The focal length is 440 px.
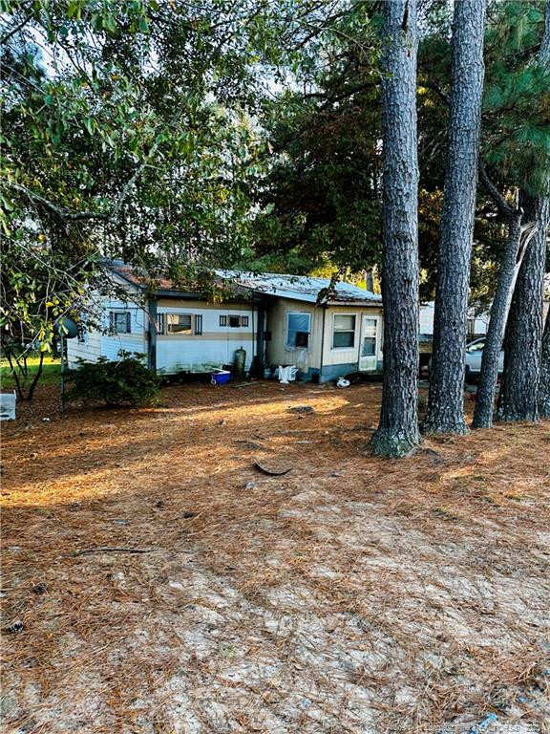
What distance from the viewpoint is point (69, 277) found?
2789 mm

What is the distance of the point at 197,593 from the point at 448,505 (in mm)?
2351

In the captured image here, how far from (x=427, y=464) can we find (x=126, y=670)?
3798mm

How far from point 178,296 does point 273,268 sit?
6.75 metres

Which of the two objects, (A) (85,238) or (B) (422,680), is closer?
(B) (422,680)

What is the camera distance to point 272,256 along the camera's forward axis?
9727mm

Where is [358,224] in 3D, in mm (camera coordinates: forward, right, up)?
(8633, 1626, 2778)

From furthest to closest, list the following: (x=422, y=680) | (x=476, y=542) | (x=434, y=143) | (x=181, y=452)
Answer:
(x=434, y=143) → (x=181, y=452) → (x=476, y=542) → (x=422, y=680)

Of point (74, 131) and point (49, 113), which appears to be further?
point (74, 131)

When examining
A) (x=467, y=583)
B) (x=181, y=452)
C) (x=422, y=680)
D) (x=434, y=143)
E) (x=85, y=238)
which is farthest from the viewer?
(x=434, y=143)

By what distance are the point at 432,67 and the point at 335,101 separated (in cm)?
167

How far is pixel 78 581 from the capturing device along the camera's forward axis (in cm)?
259

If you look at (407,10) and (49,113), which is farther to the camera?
(407,10)

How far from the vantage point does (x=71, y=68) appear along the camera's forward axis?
3.74 metres

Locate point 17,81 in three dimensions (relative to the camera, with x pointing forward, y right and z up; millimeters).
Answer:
(3033, -1760, 1949)

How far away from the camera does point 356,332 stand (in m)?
13.5

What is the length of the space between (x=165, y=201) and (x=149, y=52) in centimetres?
163

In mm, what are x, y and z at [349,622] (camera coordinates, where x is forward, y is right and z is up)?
(2258, 382, -1300)

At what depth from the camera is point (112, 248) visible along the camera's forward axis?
4.68 metres

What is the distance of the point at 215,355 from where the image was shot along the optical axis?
41.6 feet

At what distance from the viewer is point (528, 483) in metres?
4.33

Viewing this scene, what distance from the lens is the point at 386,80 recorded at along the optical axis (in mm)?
5016

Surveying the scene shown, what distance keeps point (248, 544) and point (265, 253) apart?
762 cm
